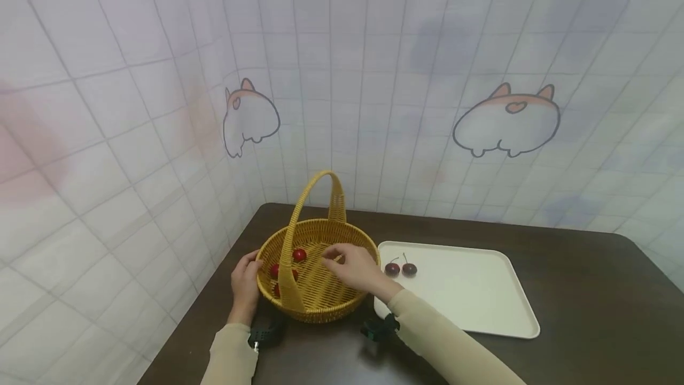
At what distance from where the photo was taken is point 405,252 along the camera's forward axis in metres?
0.650

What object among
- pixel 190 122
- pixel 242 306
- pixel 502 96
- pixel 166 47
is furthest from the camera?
pixel 502 96

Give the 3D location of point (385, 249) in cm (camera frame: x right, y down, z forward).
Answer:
(10.8, 15.7, 66.6)

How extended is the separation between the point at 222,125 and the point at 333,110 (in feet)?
0.813

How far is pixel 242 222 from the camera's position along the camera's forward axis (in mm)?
723

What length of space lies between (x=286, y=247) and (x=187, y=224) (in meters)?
0.217

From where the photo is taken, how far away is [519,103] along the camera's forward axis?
1.740ft

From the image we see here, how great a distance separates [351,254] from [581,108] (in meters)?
0.551

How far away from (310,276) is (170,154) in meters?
0.389

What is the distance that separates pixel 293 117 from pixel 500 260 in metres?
0.614

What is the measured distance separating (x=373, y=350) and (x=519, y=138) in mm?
565

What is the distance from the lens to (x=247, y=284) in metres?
0.494

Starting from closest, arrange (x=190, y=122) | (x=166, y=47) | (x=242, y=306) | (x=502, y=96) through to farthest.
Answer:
(x=166, y=47), (x=190, y=122), (x=242, y=306), (x=502, y=96)

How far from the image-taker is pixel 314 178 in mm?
430

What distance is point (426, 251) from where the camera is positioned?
0.645m

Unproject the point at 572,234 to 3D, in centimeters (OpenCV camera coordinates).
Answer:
(61.3, 12.4, 70.9)

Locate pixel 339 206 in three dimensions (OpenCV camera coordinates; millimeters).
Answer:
(-8, 34, 609)

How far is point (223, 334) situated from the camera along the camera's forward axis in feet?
1.441

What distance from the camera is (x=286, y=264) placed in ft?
1.246

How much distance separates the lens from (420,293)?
562 millimetres

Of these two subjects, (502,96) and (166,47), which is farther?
(502,96)

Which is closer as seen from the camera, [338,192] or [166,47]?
[166,47]

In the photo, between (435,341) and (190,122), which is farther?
(190,122)
